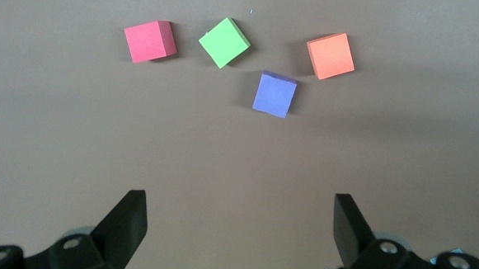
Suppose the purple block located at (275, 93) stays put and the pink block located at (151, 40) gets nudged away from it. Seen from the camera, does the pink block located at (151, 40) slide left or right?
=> Left.
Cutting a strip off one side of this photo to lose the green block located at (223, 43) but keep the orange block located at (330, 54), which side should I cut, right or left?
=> Left.
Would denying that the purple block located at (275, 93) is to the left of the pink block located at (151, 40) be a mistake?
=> No.
